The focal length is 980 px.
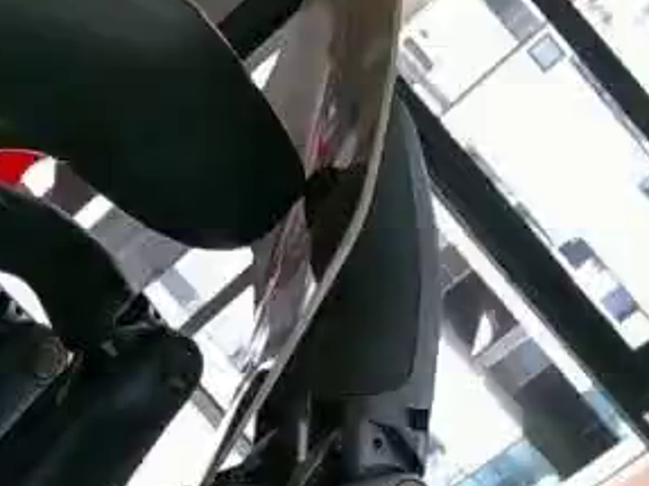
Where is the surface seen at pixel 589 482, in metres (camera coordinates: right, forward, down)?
(0.954, 3.473, 0.866)

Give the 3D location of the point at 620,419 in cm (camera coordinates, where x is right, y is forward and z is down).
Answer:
(102.9, 336.1, 61.5)

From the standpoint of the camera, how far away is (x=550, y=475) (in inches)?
138.74

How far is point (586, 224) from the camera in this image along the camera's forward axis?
3.338 m

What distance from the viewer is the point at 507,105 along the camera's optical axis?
3.381m

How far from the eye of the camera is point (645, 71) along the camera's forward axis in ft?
10.574

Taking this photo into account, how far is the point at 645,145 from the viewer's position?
323.3cm

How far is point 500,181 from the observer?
3411mm

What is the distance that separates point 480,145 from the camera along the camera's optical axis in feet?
11.227

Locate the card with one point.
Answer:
[324,143]

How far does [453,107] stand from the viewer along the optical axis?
3450mm
